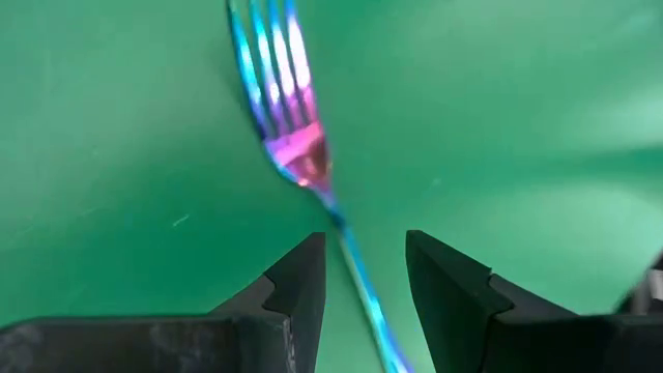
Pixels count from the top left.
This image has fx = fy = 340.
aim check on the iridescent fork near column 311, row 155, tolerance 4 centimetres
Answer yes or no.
Yes

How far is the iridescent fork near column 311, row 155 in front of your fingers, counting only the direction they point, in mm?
40 millimetres

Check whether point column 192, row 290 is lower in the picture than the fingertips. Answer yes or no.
Yes

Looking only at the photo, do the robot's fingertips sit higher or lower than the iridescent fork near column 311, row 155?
Lower

